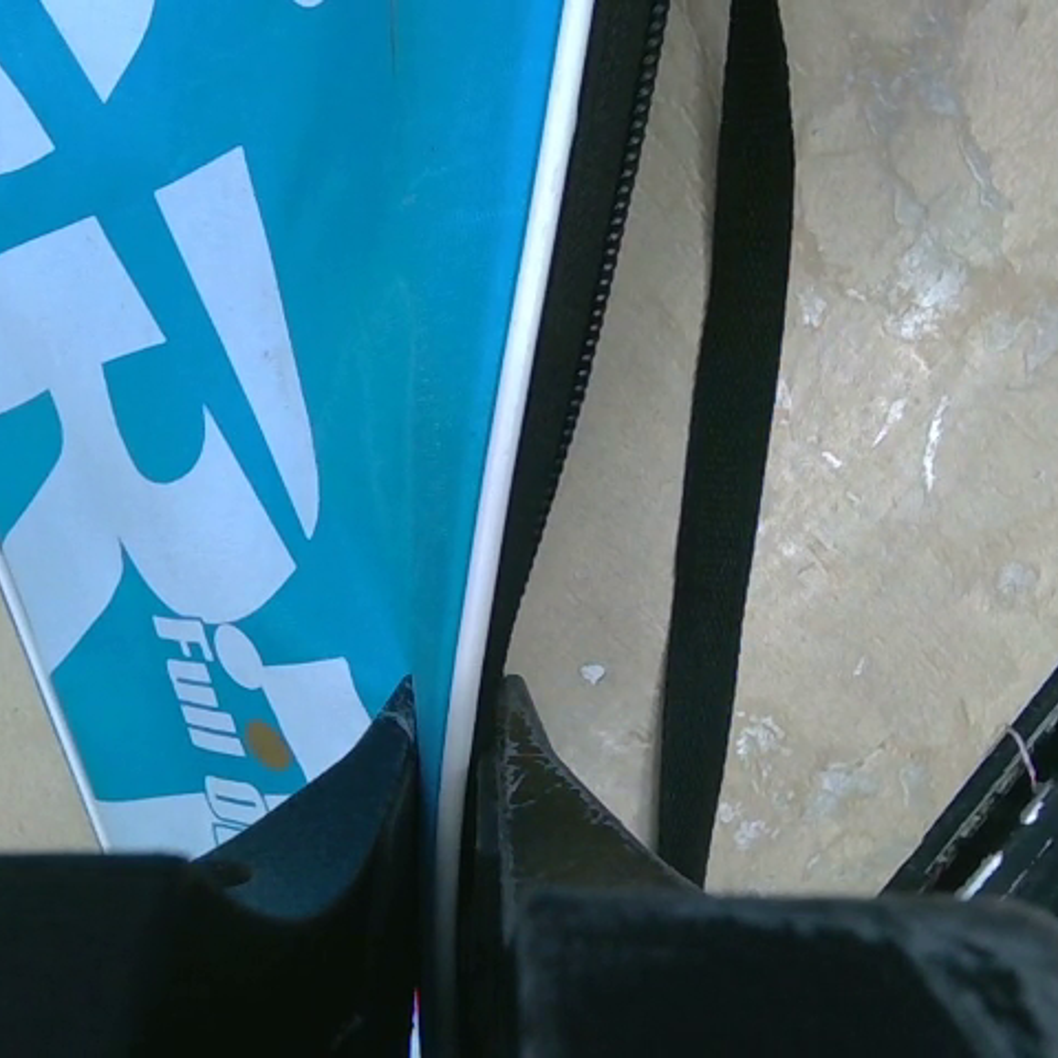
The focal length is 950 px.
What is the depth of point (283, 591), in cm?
19.2
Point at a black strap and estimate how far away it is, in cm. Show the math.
Position in the image: (752, 221)
Opposite edges: (687, 437), (768, 445)
Span in pixels = sqrt((768 - 687)^2 + (445 - 437)^2) = 81 px
Real span ≈ 2.0 cm
Distance = focal length * real span / span in pixels = 950 * 2.0 / 81 = 23.5 cm
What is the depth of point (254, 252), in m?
0.171
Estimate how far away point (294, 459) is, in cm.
18.1
